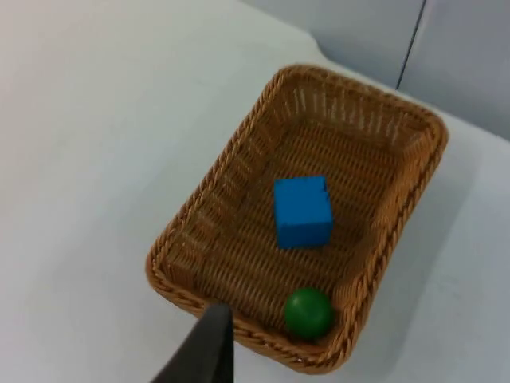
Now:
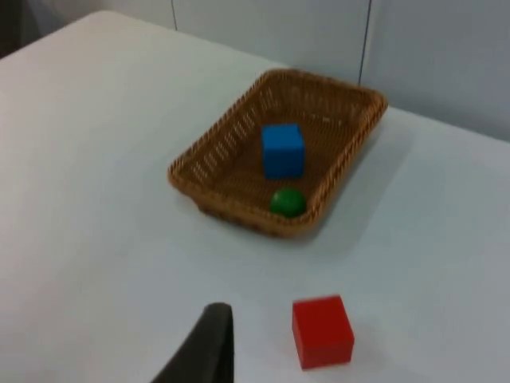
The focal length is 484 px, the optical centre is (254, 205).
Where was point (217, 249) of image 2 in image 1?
hidden
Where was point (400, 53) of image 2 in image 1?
[468, 43]
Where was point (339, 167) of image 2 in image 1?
[381, 257]
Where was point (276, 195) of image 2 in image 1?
[294, 299]
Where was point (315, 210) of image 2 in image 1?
[347, 337]
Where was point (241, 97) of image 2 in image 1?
[246, 120]
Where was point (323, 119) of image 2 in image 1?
[356, 138]
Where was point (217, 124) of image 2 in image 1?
[214, 170]
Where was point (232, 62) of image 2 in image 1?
[233, 26]
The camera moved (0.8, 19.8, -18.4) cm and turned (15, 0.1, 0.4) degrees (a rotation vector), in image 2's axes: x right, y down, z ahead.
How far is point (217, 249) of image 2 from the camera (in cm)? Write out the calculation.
In image 1: hidden, so can't triangulate
Depth by eye ≈ 58.2 cm
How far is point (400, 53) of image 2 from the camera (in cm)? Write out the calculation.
In image 1: (468, 43)
Lens distortion: small
With the camera's turn undone = (468, 43) rotated by (-15, -0.1, -0.4) degrees = (456, 174)
Shift in y = 174 - 53 = 121 px
Pixels from centre = 174 - 205 = -31 px
Depth = (focal length · move down - pixels from centre · move ahead) / shift = (484 · 19.8 - (-31) · (-18.4)) / 121 = (9583.2 - 570.4) / 121 = 9012.8 / 121 = 74.5 cm
